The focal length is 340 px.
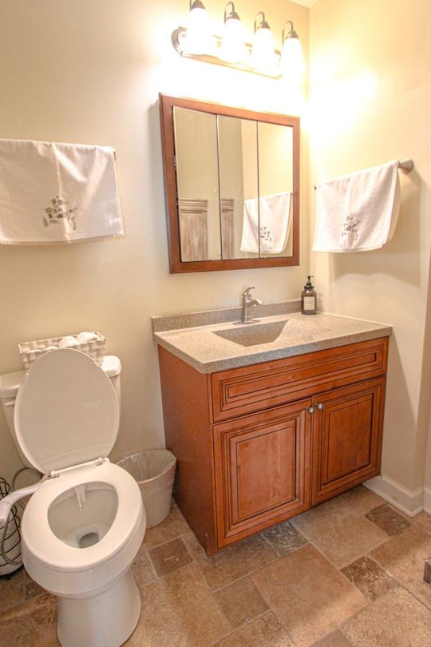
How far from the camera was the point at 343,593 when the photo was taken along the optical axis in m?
1.28

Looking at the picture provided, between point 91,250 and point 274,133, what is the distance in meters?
1.15

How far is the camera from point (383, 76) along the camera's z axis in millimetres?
1480

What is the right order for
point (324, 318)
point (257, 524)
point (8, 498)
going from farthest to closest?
point (324, 318), point (257, 524), point (8, 498)

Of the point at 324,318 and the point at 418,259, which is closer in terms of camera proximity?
the point at 418,259

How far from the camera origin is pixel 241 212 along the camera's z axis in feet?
5.82

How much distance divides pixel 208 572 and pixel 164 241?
1.43 metres

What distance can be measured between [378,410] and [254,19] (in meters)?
2.03

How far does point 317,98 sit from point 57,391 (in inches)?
77.0

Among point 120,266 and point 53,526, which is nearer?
point 53,526

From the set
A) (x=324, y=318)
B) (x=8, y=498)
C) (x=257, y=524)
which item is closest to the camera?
(x=8, y=498)

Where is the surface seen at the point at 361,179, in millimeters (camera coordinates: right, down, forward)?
(679, -670, 1559)

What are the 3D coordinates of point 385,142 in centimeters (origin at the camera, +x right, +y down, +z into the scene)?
(77, -82, 152)

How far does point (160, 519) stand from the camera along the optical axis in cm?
165

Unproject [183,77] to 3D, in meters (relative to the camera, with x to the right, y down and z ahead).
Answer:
(-0.15, -1.14, 1.55)

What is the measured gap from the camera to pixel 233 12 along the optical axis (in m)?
1.46

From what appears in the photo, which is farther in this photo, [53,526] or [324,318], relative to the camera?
[324,318]

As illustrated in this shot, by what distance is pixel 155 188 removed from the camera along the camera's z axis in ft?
5.17

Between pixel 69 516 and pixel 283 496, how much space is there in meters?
0.86

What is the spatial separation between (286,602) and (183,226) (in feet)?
5.21

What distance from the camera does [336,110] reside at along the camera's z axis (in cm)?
173

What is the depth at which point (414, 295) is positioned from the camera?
149cm

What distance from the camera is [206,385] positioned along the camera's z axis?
1.23 m
